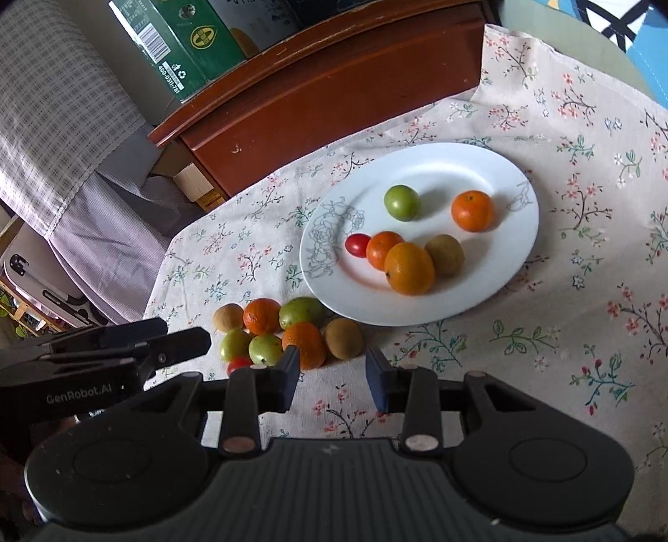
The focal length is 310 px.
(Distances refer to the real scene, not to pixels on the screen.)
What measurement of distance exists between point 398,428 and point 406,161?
245mm

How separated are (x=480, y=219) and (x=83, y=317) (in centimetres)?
92.9

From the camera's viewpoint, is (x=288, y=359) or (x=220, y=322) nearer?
(x=288, y=359)

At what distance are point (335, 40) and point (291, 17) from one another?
309 mm

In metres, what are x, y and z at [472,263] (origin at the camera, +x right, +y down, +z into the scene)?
(0.097, -0.012, 0.195)

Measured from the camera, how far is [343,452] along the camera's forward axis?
5.4cm

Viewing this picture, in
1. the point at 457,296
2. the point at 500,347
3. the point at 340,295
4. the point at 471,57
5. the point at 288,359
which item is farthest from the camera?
the point at 471,57

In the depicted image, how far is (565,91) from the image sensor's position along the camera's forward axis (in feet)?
0.59

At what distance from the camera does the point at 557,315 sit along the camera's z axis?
0.495 ft

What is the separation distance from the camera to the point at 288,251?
12.03 inches

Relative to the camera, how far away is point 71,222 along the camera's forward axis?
0.46 m

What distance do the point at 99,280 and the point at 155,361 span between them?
59.0 cm

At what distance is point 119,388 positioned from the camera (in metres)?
0.11

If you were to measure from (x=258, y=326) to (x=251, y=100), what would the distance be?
27.8 centimetres

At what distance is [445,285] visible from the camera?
0.20 meters

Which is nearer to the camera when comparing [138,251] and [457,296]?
[457,296]

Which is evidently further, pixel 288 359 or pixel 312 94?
pixel 312 94

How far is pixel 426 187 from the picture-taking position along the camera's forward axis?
26.6cm

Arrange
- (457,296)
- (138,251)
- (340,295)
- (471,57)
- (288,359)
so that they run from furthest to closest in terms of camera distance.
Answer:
(138,251), (471,57), (340,295), (457,296), (288,359)

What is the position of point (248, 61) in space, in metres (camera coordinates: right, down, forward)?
(-0.092, -0.247, 0.277)

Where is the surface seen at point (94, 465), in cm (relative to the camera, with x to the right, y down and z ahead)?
(-4.6, 3.6, 3.9)

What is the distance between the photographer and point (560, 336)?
14.3 cm

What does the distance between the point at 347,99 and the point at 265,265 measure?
0.741 ft
